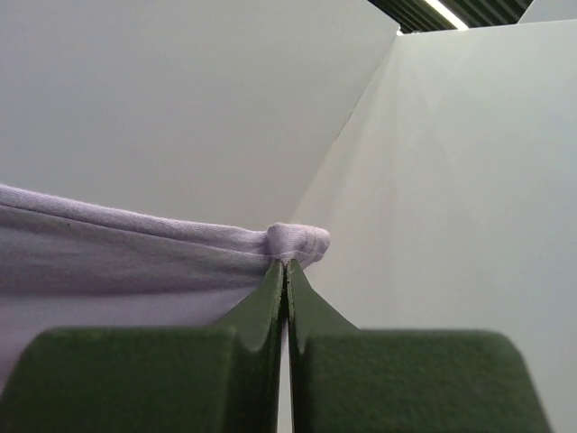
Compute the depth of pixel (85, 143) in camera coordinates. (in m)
~0.652 m

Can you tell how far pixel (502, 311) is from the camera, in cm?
~36.8 cm

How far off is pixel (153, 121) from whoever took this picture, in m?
~0.665 m

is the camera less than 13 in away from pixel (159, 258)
yep

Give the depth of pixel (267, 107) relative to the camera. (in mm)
~705 mm

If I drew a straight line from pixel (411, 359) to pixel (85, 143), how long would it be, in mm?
~749 mm

